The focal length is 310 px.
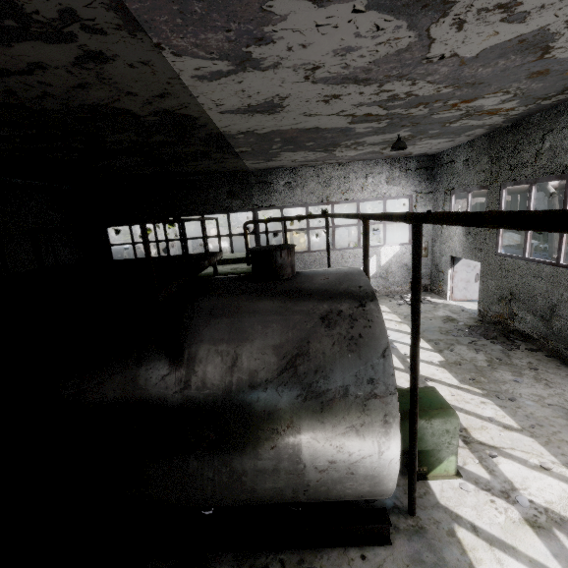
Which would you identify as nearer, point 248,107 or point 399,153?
point 248,107

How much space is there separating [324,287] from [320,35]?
10.9 feet

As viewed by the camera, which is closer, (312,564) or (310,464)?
(310,464)

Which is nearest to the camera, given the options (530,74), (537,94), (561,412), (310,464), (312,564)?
(310,464)

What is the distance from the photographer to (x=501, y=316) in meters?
11.5

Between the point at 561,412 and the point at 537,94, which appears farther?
the point at 537,94

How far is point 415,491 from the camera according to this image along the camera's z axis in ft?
15.5

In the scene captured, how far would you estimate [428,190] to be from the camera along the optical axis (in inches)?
630

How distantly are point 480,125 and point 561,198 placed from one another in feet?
123

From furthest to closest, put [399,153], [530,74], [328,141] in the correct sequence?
[399,153] → [328,141] → [530,74]

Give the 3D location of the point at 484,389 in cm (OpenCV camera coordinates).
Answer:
(503, 266, 796)

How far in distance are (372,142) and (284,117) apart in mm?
5216

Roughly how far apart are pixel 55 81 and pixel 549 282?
12.4 meters

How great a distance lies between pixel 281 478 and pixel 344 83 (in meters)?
6.47

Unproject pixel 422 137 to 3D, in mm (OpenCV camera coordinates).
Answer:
(4839, -5147, 11263)

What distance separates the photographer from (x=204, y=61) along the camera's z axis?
180 inches

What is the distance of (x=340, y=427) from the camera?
12.0 ft

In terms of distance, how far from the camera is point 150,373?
380cm

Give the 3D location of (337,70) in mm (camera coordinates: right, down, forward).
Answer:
(879, -3522, 5276)

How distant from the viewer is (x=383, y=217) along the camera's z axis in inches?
186

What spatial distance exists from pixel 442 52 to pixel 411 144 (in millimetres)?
8188

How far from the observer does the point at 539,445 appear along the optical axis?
6.06 metres

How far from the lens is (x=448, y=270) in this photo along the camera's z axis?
1504cm
